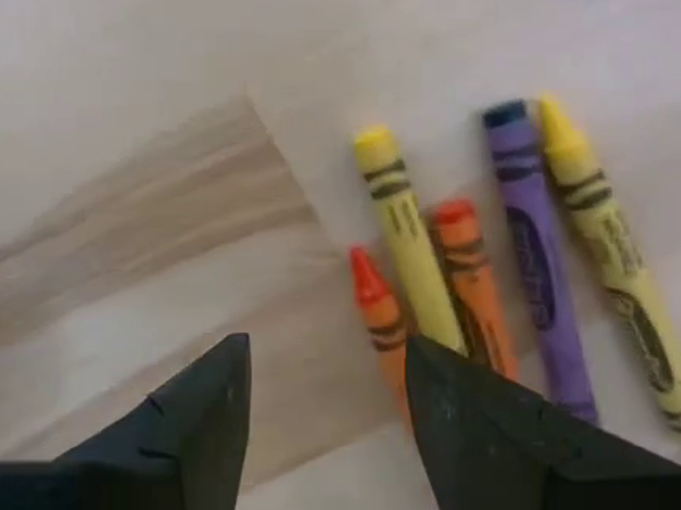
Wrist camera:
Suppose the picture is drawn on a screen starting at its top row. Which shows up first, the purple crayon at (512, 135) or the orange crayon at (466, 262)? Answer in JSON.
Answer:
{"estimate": "the purple crayon"}
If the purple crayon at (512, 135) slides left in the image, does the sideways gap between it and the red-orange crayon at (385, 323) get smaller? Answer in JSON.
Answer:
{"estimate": "yes"}
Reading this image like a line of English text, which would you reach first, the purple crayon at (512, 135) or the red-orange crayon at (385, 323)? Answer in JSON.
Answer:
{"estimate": "the red-orange crayon"}
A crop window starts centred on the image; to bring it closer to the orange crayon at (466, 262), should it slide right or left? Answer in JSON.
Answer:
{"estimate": "right"}
